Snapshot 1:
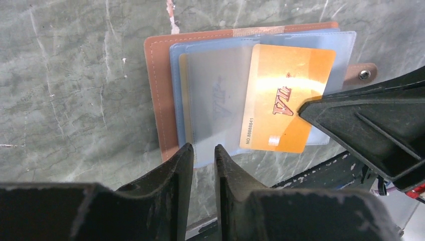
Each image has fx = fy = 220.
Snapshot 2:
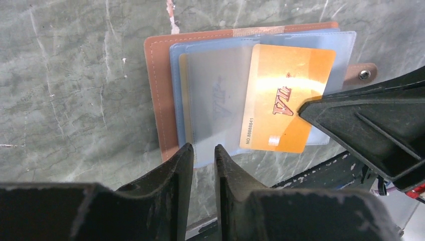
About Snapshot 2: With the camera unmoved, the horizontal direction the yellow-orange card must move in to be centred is left.
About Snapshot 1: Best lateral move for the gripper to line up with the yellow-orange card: right.
